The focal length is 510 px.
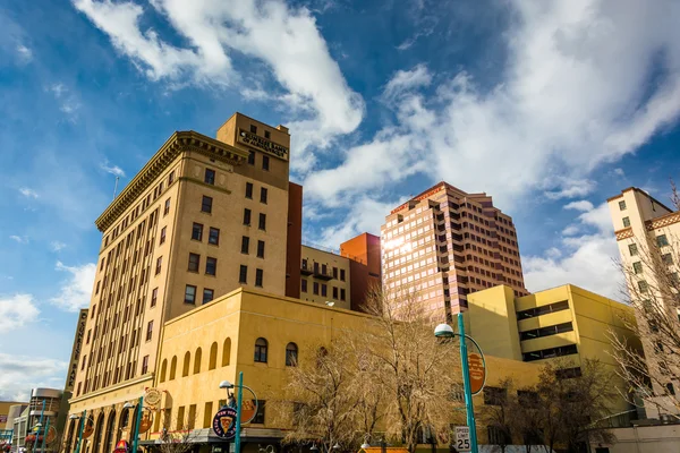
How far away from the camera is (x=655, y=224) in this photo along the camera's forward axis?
72.9 meters

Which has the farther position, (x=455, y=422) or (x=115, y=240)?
(x=115, y=240)

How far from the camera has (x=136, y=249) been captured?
59.9 meters

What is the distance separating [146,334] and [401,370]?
98.4 feet

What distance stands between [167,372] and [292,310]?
13.3 metres

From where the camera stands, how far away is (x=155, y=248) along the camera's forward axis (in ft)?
176

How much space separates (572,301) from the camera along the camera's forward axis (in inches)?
2483

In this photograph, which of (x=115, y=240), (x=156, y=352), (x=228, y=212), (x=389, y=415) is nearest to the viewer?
(x=389, y=415)

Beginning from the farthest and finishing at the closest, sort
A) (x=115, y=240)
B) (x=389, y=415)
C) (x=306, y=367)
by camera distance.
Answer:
(x=115, y=240) → (x=306, y=367) → (x=389, y=415)

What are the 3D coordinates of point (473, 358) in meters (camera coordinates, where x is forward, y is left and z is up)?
(18.42, -4.78, -4.74)

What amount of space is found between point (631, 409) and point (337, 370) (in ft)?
161

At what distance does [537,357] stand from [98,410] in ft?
172

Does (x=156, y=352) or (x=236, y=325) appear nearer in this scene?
(x=236, y=325)

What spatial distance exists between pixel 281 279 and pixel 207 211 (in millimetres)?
10895

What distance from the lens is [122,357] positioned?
53.7 metres

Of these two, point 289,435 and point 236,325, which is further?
point 236,325

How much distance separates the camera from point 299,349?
38562 millimetres

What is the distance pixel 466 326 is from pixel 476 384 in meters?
60.3

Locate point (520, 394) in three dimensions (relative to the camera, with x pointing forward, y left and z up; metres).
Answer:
(51.47, -18.12, -16.87)

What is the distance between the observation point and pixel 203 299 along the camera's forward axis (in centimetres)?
5003

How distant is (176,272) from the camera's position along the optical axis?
4900cm

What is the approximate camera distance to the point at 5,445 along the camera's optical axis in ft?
115

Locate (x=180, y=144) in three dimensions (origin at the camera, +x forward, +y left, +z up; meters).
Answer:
(54.78, 16.99, 8.77)
